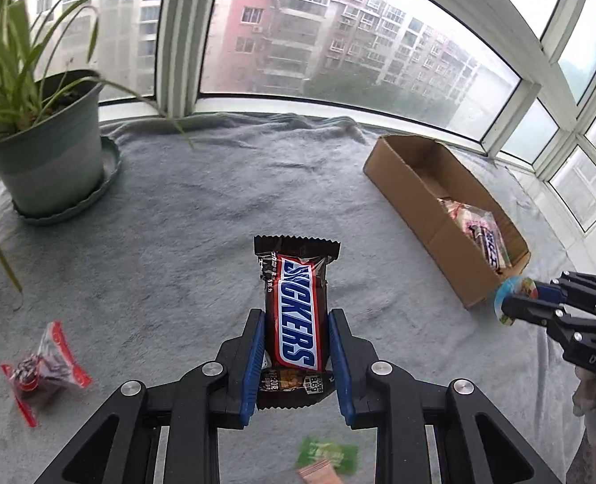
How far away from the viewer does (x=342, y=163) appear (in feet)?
1.243

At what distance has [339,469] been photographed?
14.6cm

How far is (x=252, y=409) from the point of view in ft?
0.231

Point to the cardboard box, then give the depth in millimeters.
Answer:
(417, 200), 308 millimeters

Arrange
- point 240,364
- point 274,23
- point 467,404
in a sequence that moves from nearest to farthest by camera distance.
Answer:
point 467,404 < point 240,364 < point 274,23

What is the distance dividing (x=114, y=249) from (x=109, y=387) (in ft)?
0.395

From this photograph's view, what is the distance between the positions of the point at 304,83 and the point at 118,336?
44.8 cm

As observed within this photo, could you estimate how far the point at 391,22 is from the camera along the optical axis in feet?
1.131

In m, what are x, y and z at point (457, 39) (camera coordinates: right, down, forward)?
(0.336, -0.430, 0.386)

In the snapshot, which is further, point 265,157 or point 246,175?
point 265,157

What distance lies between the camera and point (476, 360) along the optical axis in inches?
9.27

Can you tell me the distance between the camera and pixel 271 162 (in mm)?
335

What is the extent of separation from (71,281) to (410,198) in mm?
372

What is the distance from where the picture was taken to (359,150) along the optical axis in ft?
1.384

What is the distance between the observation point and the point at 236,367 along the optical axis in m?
0.078

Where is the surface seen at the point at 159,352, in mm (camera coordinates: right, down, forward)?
(-101, 79, 169)

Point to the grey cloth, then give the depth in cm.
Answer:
[195,227], 24.4 cm

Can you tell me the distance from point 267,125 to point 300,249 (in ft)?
1.027

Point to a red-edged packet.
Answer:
[45, 369]

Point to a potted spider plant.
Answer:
[48, 147]

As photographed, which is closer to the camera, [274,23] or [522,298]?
[522,298]
